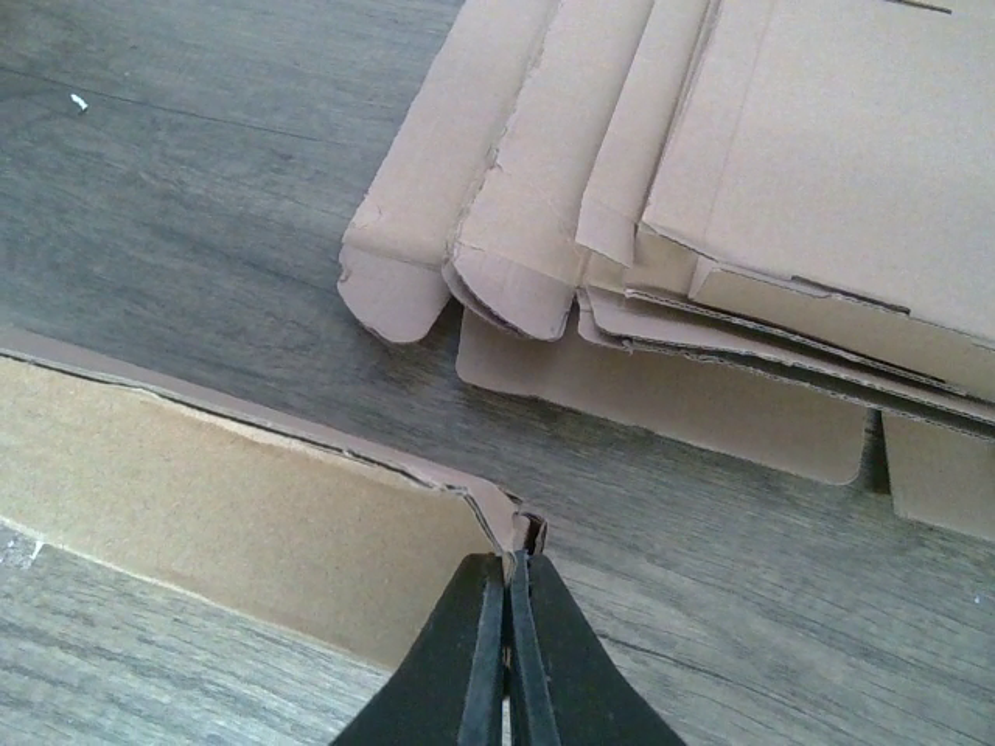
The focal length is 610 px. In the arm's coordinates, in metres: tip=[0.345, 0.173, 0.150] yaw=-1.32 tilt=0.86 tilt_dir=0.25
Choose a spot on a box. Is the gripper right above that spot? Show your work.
Box: pixel (313, 529)
Spot straight below the gripper: (504, 591)
Gap right in the image ≈ -0.036 m
Gap up in the image ≈ 0.012 m
Image right, in the arm's axes = (cos(yaw), sin(yaw)) = (cos(-1.32), sin(-1.32)) = (0.248, -0.969)
Image up, in the arm's axes = (-sin(yaw), cos(yaw)) = (0.969, 0.248)
Move = gap right × image right + gap up × image up = -0.036 × (0.248, -0.969) + 0.012 × (0.969, 0.248) = (0.003, 0.038) m
New position = tip + move = (0.345, 0.173) + (0.003, 0.038) = (0.348, 0.211) m
Distance to move = √(0.003² + 0.038²) = 0.038 m
Lined up (within 0.02 m)? 0.038 ≥ 0.02, so no
